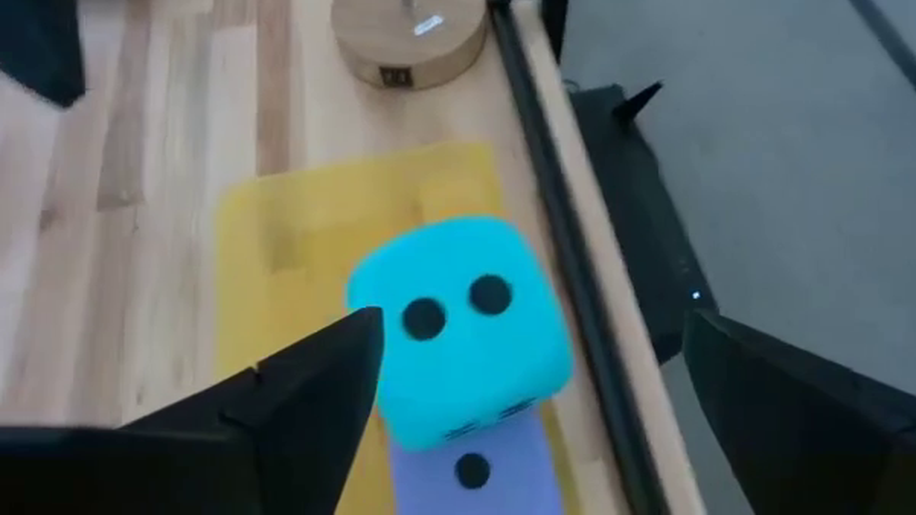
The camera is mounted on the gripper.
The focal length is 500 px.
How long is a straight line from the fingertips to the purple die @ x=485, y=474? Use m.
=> 0.16 m.
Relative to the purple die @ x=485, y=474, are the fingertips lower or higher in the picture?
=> Higher.
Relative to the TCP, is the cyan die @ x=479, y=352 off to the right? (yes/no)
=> No.
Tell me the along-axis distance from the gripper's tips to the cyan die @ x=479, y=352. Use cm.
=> 7 cm.
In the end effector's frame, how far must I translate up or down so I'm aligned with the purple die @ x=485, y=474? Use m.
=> Down by 0.14 m.
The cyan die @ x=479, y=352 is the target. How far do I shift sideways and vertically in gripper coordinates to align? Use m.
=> Left by 0.01 m / down by 0.05 m.
